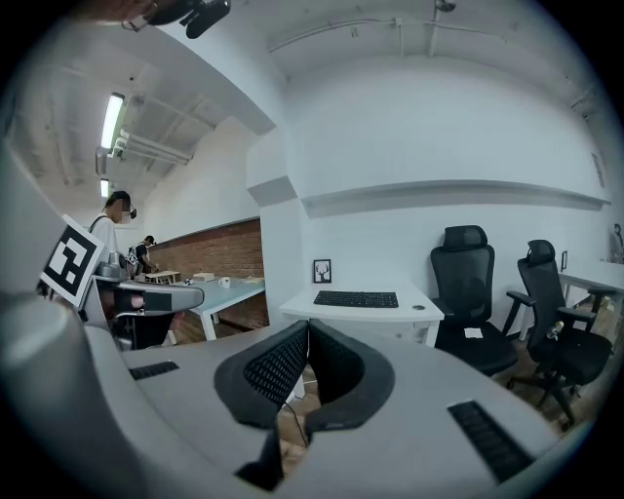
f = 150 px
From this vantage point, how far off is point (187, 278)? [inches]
Approximately 79 in
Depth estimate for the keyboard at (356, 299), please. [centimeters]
Approximately 69 cm
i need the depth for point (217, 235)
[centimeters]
Approximately 165 cm
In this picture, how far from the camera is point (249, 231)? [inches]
Approximately 58 in
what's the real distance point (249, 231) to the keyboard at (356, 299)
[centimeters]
Approximately 125 cm
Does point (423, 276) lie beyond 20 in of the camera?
Yes
